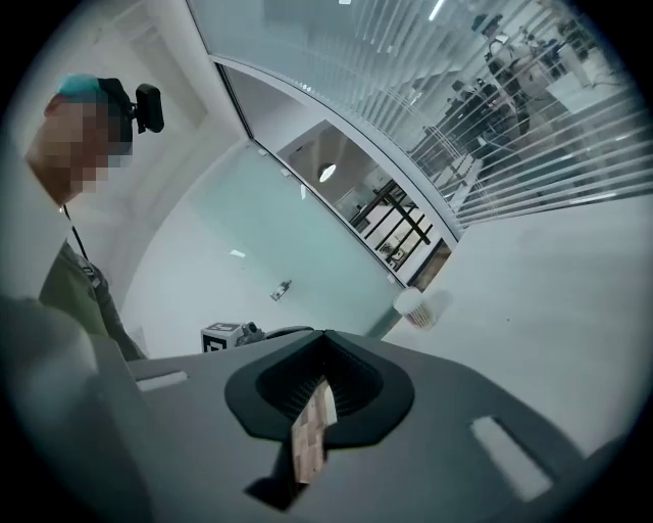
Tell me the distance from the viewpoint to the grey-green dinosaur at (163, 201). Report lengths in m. I can't tell, because I don't see any grey-green dinosaur.
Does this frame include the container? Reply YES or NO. YES
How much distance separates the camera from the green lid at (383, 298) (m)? I can't spot any green lid.
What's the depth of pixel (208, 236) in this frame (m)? ~1.21 m
